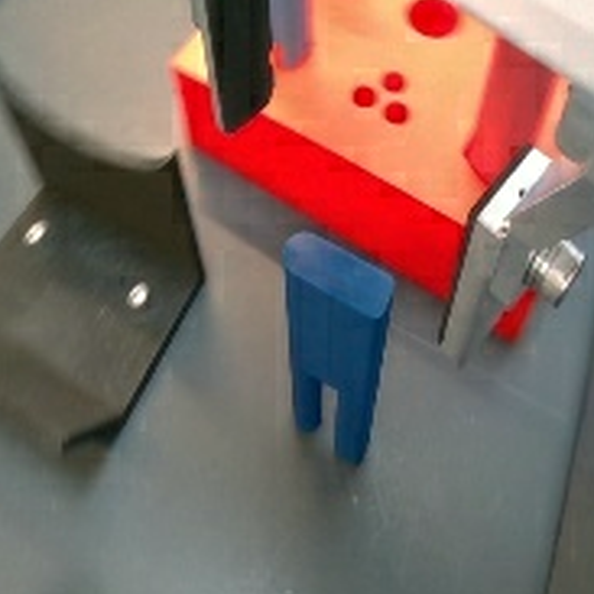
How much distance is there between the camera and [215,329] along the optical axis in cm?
28.3

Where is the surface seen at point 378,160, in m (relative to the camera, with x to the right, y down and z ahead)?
(0.043, -0.054, 0.264)

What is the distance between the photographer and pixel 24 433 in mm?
261

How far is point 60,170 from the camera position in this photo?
0.294 meters

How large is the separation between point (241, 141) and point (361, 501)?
0.568 ft

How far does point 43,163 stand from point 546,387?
297 millimetres

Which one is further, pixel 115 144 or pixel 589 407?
pixel 115 144

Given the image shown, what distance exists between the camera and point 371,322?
166 millimetres

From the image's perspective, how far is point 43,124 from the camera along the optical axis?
10.74 inches

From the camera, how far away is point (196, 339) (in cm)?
28.1

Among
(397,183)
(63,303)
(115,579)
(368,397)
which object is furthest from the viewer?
(63,303)

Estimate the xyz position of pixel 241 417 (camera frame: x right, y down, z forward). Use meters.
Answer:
(-0.028, 0.046, 0.260)

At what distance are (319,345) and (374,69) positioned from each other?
15.8 cm

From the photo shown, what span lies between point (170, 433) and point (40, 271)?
11.1cm

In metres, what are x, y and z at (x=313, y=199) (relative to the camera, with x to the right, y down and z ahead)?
(0.010, -0.043, 0.301)

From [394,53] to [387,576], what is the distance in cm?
21.8

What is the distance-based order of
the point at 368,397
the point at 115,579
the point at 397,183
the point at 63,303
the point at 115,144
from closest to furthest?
1. the point at 368,397
2. the point at 115,579
3. the point at 397,183
4. the point at 63,303
5. the point at 115,144

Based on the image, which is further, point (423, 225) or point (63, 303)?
point (63, 303)

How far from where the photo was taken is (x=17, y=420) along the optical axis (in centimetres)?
22.6

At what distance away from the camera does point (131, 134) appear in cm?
35.3

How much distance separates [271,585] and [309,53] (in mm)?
221

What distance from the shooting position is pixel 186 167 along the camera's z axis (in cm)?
33.8
